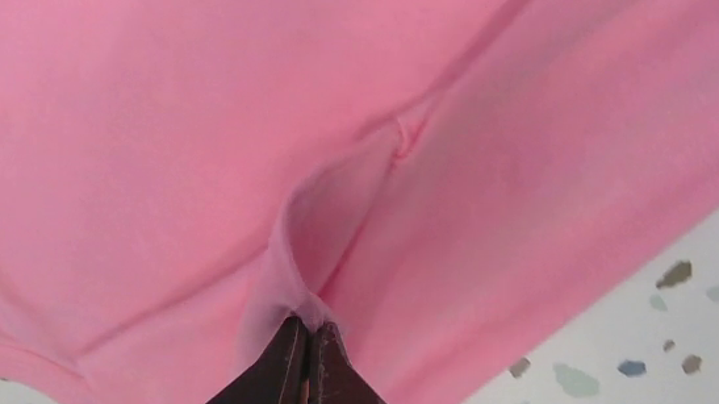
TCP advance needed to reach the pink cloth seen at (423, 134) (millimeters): 66
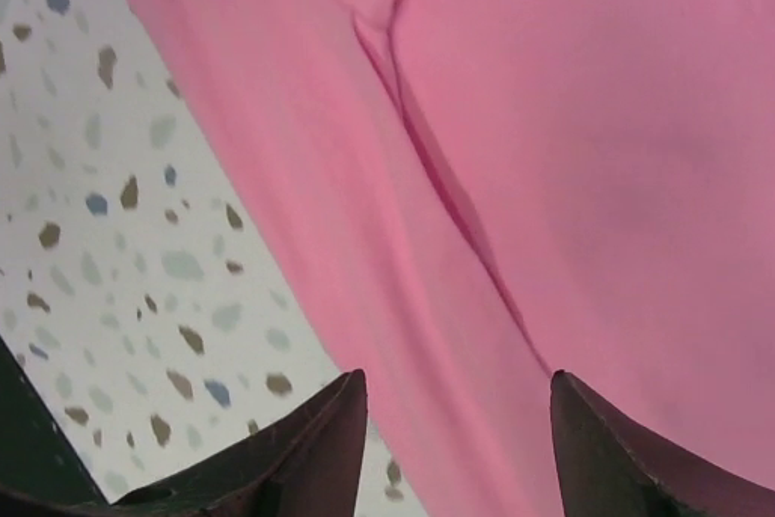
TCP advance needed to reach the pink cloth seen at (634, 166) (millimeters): 102
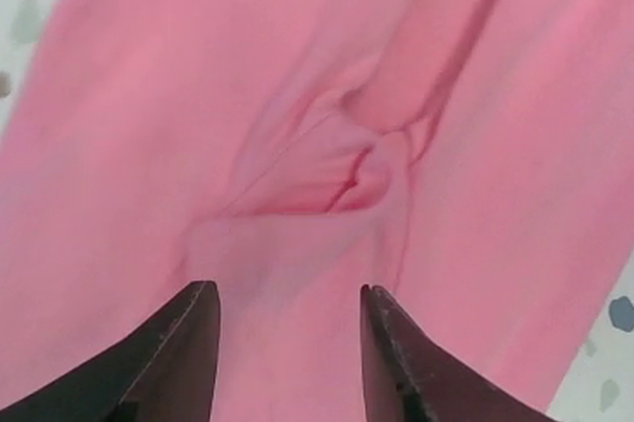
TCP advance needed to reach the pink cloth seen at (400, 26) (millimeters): 123
